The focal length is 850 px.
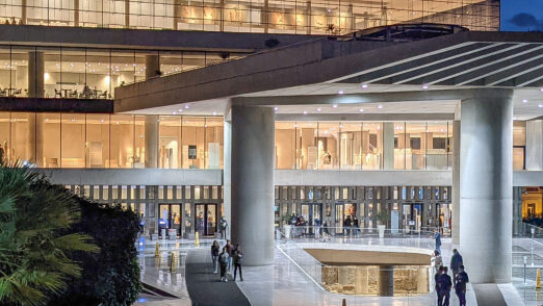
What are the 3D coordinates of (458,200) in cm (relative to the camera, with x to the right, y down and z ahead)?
(760, 193, 3450)

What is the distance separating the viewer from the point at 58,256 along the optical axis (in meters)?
16.0

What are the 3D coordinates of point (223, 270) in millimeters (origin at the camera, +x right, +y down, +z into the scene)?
(-1692, 4094, 29520)

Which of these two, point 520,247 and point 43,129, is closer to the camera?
point 520,247

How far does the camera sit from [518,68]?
2821 cm

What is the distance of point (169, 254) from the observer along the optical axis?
37209mm

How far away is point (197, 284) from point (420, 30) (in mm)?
12832

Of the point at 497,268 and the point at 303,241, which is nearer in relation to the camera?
the point at 497,268

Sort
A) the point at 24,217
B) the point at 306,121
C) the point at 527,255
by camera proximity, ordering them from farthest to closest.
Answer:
the point at 306,121
the point at 527,255
the point at 24,217

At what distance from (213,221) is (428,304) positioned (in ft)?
94.9

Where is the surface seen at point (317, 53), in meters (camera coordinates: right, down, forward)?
(1.55, -3.33, 28.42)

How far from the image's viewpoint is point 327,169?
166 ft

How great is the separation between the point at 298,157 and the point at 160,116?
878 cm

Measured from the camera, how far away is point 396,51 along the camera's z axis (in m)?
25.4

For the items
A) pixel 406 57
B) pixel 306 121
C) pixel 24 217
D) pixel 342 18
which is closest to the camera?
pixel 24 217

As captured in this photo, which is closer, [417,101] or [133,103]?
[417,101]

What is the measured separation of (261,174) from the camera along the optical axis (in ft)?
113

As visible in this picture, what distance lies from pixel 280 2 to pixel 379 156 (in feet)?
48.7

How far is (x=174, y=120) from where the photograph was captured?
170ft

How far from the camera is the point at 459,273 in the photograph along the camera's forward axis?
23515 mm

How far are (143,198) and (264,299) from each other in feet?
87.4

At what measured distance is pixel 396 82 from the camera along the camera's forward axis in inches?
1135

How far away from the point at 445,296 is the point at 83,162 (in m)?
32.7
